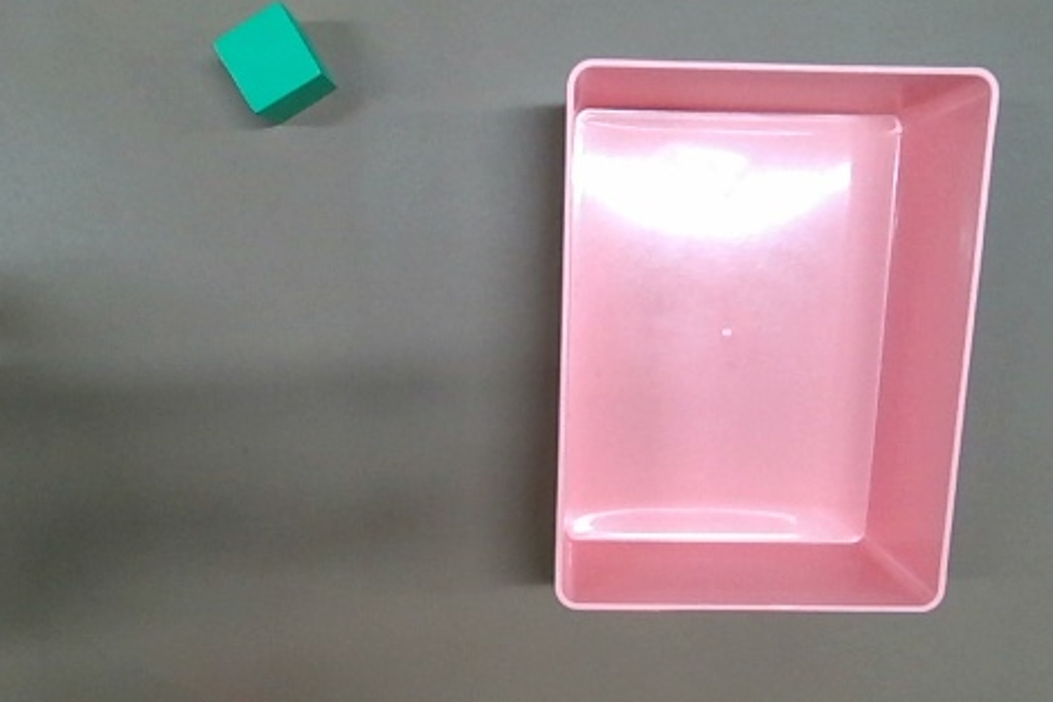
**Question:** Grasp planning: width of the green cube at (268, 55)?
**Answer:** Roughly 5.0 centimetres.

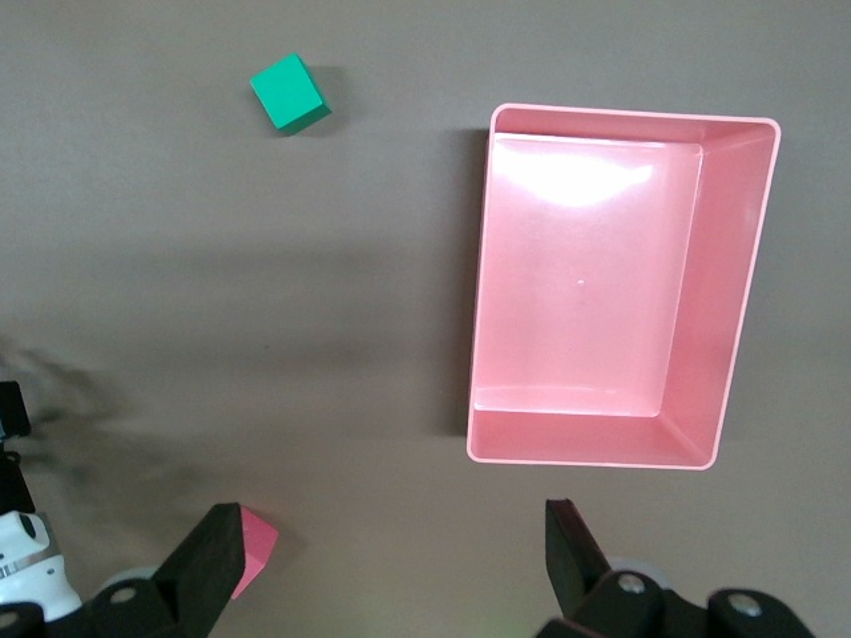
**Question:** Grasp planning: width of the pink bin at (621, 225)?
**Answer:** Roughly 25.1 centimetres.

